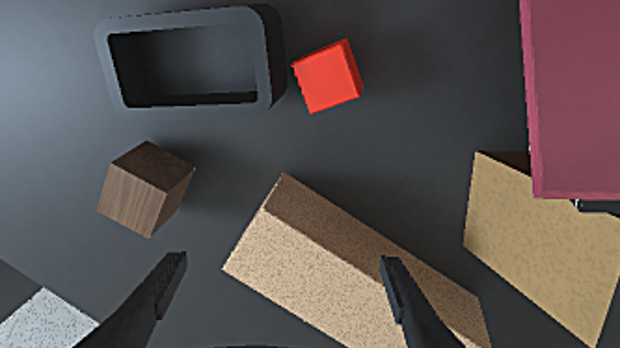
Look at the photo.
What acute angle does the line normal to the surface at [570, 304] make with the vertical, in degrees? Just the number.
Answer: 62
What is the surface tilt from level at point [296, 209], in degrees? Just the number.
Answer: 90
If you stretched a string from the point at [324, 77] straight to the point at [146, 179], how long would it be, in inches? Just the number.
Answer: 6
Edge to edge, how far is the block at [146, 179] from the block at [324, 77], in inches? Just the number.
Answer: 5
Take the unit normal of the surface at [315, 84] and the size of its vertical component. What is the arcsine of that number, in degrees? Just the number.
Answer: 90
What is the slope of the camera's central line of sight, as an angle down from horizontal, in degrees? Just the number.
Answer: 65
